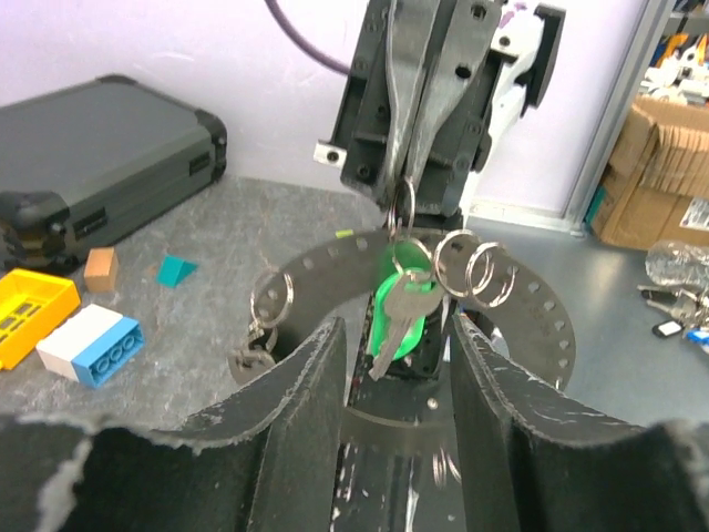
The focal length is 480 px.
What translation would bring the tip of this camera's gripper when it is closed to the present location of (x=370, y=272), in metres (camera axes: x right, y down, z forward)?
(-0.007, -0.017, 0.019)

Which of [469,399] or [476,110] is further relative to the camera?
[476,110]

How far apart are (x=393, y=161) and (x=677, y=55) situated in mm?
1495

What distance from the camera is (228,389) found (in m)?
0.473

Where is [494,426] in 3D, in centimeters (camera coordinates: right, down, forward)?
(2.2, 2.5, 7.3)

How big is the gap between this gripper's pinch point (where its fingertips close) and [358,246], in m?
0.032

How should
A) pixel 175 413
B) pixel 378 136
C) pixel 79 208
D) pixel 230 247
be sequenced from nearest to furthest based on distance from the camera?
1. pixel 378 136
2. pixel 175 413
3. pixel 79 208
4. pixel 230 247

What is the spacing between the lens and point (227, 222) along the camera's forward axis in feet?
2.288

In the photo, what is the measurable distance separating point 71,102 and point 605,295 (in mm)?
776

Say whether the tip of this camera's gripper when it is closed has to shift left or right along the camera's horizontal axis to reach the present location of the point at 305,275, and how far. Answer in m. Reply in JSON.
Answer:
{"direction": "left", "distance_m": 0.030}

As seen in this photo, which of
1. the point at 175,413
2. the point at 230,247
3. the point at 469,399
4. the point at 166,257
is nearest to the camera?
the point at 469,399

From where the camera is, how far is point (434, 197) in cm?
23.6

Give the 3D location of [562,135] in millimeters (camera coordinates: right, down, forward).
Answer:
(321, -202, 711)

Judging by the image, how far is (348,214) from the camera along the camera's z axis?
0.739m

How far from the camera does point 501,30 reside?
23.0 cm

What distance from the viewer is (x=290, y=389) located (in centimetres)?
9.1

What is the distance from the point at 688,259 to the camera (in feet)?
2.047

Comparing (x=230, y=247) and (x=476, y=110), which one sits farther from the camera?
(x=230, y=247)

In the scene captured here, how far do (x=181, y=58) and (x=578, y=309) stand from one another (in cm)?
68.4

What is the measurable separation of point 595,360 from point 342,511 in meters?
0.333

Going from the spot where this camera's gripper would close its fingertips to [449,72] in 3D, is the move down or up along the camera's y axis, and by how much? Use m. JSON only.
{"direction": "up", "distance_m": 0.102}

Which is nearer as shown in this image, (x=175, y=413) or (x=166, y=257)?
(x=175, y=413)

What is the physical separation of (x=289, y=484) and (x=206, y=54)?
0.783 metres

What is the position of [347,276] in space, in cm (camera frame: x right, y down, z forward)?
(-0.2, 0.4, 16.8)

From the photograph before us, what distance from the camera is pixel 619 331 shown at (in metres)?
0.570

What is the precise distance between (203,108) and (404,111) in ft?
2.254

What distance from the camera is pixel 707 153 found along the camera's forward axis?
57.7 centimetres
